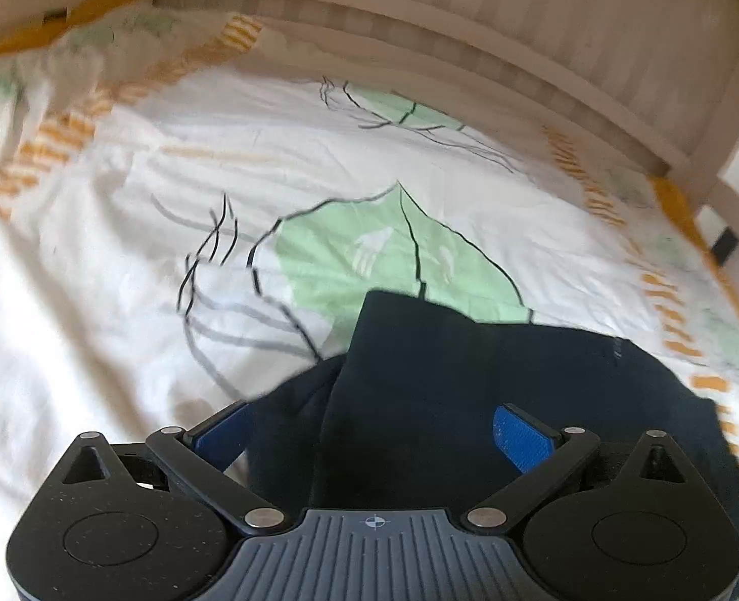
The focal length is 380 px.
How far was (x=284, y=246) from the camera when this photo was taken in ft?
0.925

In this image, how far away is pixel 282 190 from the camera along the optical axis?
13.23 inches

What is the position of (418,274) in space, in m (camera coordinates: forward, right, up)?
(0.305, 0.040, 0.021)

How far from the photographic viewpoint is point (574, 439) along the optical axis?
0.084 metres

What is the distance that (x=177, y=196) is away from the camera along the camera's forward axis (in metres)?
0.284

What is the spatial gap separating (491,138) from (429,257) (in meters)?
0.424

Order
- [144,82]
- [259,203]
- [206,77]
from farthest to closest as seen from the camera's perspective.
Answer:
1. [206,77]
2. [144,82]
3. [259,203]

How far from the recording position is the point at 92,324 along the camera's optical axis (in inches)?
6.74

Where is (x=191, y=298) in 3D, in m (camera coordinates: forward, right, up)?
(0.206, -0.106, 0.002)

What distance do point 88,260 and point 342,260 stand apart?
7.51 inches

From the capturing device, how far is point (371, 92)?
615 mm

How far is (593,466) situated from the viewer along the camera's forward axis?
0.078 meters

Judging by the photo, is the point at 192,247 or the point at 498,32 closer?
the point at 192,247

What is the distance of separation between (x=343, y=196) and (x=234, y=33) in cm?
68.4

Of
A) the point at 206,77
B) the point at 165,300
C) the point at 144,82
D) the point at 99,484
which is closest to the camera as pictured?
the point at 99,484

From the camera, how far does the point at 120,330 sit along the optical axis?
176 mm

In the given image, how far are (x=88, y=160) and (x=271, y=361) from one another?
0.304 m

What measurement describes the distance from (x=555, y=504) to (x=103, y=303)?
0.235 meters

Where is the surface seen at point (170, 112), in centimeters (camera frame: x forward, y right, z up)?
(38.3, -24.9, 24.0)

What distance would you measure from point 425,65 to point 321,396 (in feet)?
3.023

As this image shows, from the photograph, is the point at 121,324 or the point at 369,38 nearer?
the point at 121,324

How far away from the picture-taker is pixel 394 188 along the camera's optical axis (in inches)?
15.17
